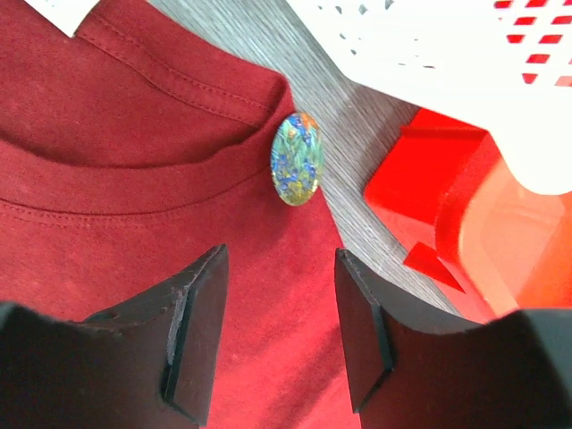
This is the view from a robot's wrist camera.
### What's the distance to the surface at <26, 243> from the camera position (inches)? Just the number.
4.9

### How much distance separates the camera from the surface at <137, 63> (inches)? Just the number.
5.0

### Which one is less deep in the scene, the surface at <475, 286> or the surface at <23, 316>?
surface at <23, 316>

### From this vantage point, how far off is the surface at <305, 336> (inches)? Just the number.
8.0

### I want to know how far the surface at <256, 204> is from the camera. Answer in inches. Just the number.
6.5

### From the camera, how far is the surface at <484, 197> (inches)? Just the number.
5.2

### Length of the straight line joining the surface at <256, 204> and the surface at <137, 63> (inches)? Just the number.
3.0

